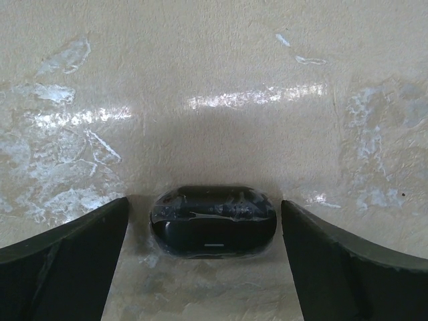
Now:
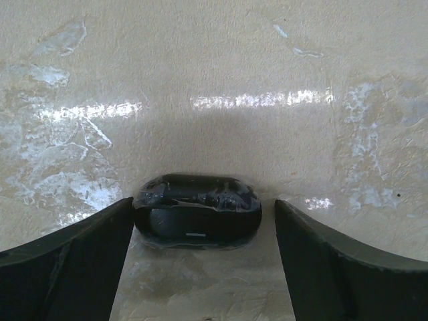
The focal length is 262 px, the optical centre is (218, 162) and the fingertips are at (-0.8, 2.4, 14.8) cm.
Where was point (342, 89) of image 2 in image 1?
[345, 94]
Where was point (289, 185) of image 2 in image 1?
[298, 190]
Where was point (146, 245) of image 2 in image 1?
[163, 257]
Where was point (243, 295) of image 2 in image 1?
[256, 300]
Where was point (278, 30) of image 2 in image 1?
[281, 39]
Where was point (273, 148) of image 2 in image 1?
[280, 155]
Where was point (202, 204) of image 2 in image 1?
[219, 215]
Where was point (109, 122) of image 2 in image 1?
[117, 137]
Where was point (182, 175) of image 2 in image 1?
[194, 187]
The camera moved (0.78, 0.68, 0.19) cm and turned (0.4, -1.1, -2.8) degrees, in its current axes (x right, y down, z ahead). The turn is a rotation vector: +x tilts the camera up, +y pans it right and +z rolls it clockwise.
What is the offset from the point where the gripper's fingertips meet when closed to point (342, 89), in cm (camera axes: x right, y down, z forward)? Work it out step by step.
Same point in image 1: (345, 94)
Lens distortion: small
Without the rotation = (345, 94) rotated by (-0.4, 1.1, 2.8) degrees = (354, 102)
Shift in y = 102 - 89 = 13 px
Pixels from centre = 102 - 162 = -60 px
Depth = (focal length · move down - pixels from centre · move ahead) / shift = (262 · 0.68 - (-60) · 0.19) / 13 = (178.16 - (-11.4)) / 13 = 189.56 / 13 = 14.6 cm
Right of the camera = (x - centre x) · depth / focal length = (342 - 218) · 14.6 / 262 = 6.9 cm
Down from the camera = (y - centre y) · depth / focal length = (89 - 162) · 14.6 / 262 = -4.1 cm
Offset = (right, down, depth) - fingertips = (6.9, -4.1, 14.6) - (-0.8, 2.4, 14.8) = (7.7, -6.5, -0.2) cm
Would the fingertips close on that exact spot? no
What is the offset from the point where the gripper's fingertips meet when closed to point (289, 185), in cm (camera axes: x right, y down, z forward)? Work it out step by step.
Same point in image 1: (298, 190)
Lens distortion: small
Without the rotation = (298, 190) rotated by (-0.4, 1.1, 2.8) degrees = (302, 196)
Shift in x = 302 - 289 = 13 px
Pixels from centre = 302 - 218 = 84 px
Depth = (focal length · move right - pixels from centre · move ahead) / shift = (262 · 0.78 - 84 · 0.19) / 13 = (204.36 - 15.96) / 13 = 188.4 / 13 = 14.5 cm
Right of the camera = (x - centre x) · depth / focal length = (289 - 218) · 14.5 / 262 = 3.9 cm
Down from the camera = (y - centre y) · depth / focal length = (185 - 162) · 14.5 / 262 = 1.3 cm
Offset = (right, down, depth) - fingertips = (3.9, 1.3, 14.5) - (-0.8, 2.4, 14.8) = (4.7, -1.1, -0.3) cm
Would the fingertips close on that exact spot? maybe
